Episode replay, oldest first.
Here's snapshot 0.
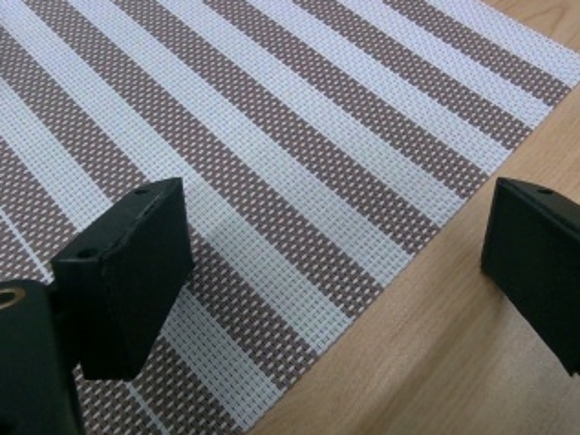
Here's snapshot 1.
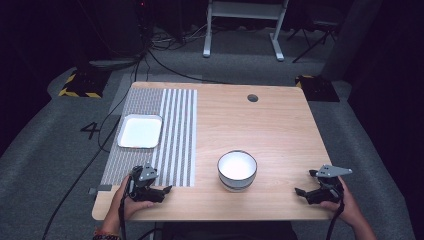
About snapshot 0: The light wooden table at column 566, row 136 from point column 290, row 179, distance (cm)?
They're about 8.5cm apart.
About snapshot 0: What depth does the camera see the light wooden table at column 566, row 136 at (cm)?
11.5cm from the camera.
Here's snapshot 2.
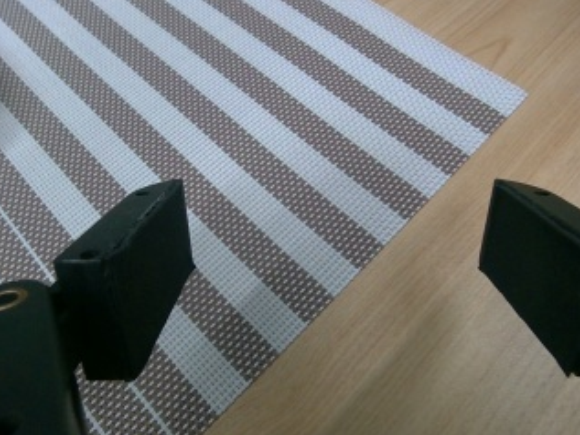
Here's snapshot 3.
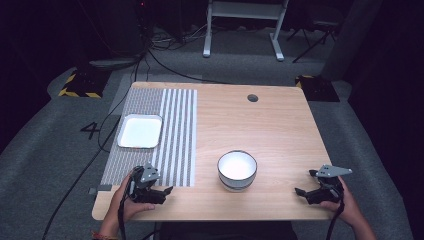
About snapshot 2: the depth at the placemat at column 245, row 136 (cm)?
It's roughly 14.6cm from the lens.
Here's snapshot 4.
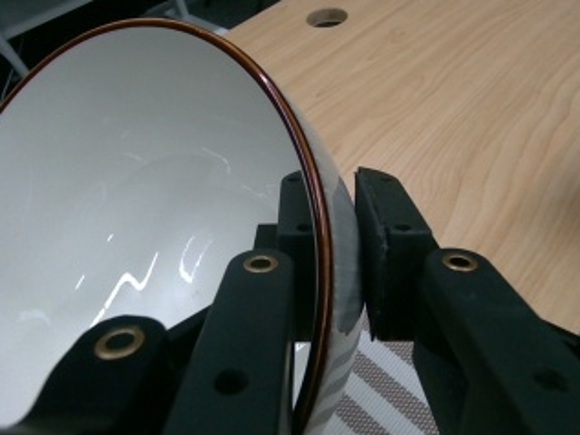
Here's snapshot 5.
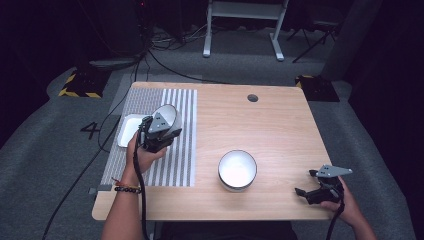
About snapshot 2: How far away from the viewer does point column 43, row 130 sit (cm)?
About 15.6cm from the camera.
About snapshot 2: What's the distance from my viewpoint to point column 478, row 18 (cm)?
Looks like 16.1cm.
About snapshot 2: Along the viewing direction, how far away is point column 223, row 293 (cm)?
Roughly 12.3cm.
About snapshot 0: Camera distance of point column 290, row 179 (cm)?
11.3cm.
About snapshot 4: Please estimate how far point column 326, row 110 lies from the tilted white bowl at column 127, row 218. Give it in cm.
23.2cm or so.
